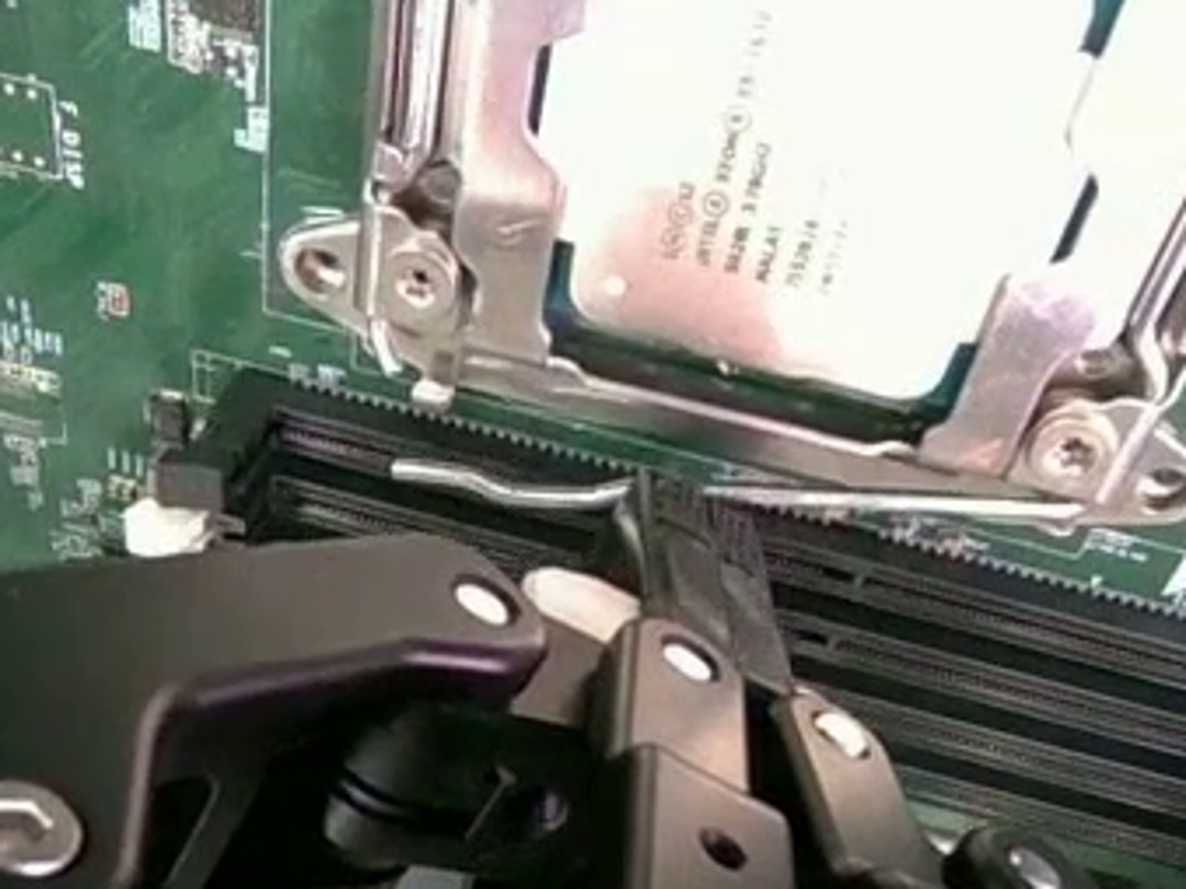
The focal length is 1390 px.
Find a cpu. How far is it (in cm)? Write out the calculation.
Pixel: (827, 124)
Edges: (563, 77), (1056, 197)
Span in the image = √((1056 - 563)² + (197 - 77)²) = 507 px
Real span ≈ 4.5 cm
Distance = focal length × real span / span in the image = 1390 × 4.5 / 507 = 12.3 cm
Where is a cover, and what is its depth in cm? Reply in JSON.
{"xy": [470, 152], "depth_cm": 13.1}
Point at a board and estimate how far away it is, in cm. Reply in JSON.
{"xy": [5, 239], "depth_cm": 15.8}
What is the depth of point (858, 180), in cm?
12.4
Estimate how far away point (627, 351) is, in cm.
14.7
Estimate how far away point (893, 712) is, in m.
0.175
